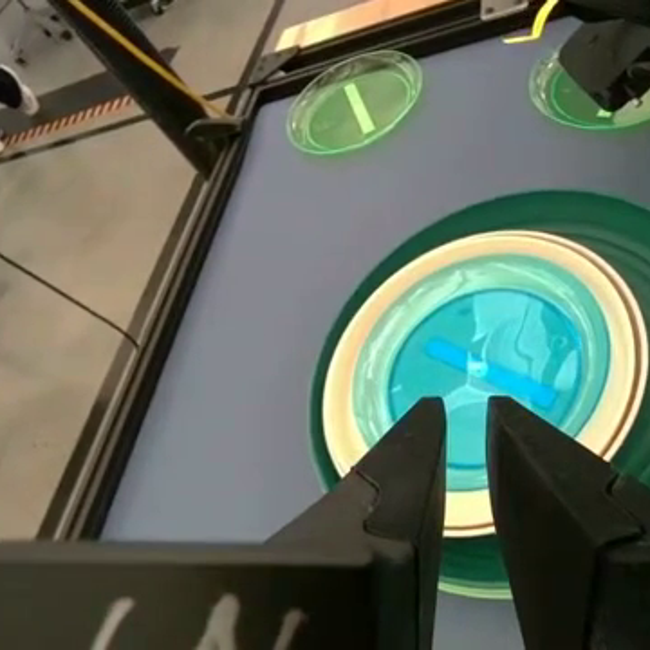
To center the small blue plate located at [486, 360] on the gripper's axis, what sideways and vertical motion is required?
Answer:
34 mm to the right / 82 mm down
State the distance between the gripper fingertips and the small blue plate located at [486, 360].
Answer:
248 mm
